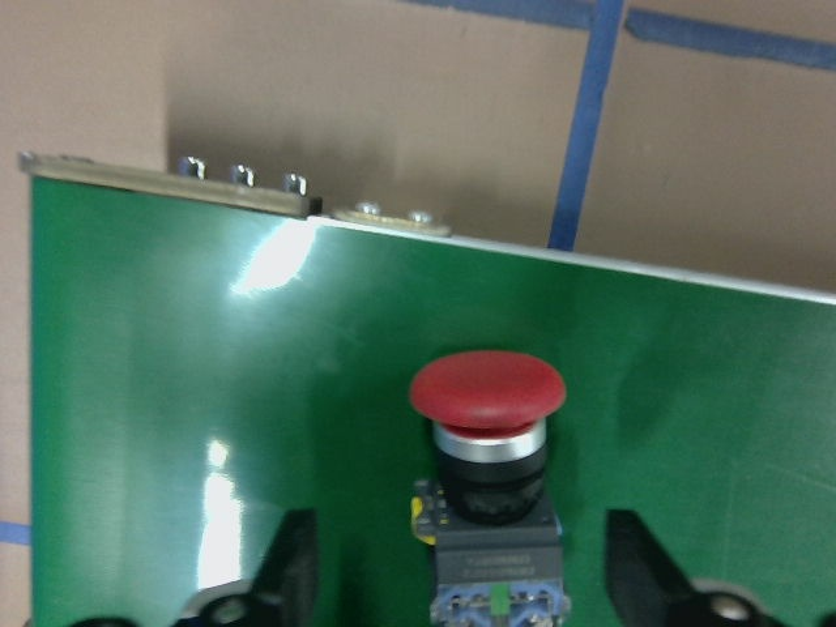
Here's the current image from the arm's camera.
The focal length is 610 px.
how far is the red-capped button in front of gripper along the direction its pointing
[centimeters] 0.8 centimetres
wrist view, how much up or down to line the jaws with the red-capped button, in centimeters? up by 3.6 centimetres
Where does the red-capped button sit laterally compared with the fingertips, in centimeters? right by 0.7 centimetres
